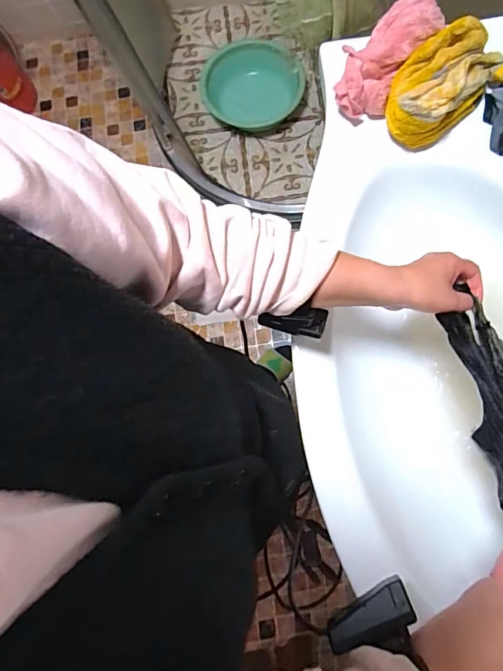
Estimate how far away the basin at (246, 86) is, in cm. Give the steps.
Edges: (199, 86), (305, 86)
Actual size ≈ 38.6 cm
Size in pixels = 305 - 199 = 106 px
Focal length ≈ 450 px
Distance from the camera = focal length * actual size / size in pixels = 450 * 38.6 / 106 = 163.9 cm
